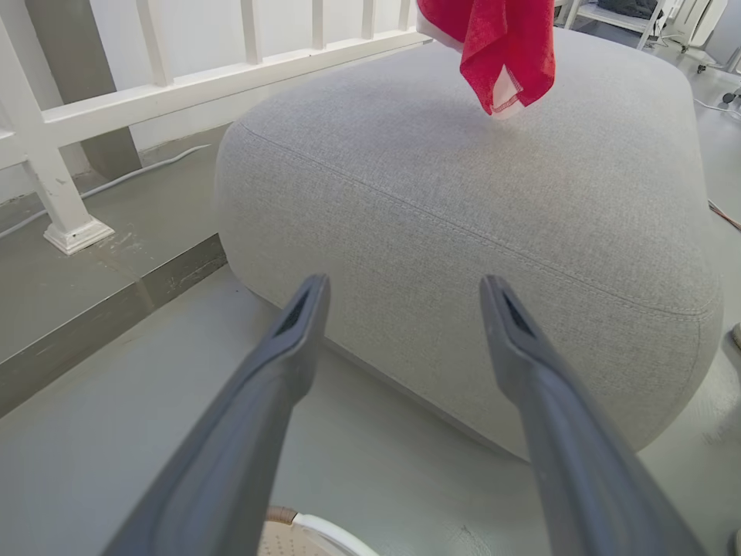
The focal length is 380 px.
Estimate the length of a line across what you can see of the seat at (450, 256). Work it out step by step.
Real size ≈ 54.5 cm
Opposite edges: (240, 280), (715, 226)
Apparent size = √((715 − 240)² + (280 − 226)²) = 478 px
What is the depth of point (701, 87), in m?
2.524
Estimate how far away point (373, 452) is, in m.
0.478
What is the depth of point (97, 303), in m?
0.496
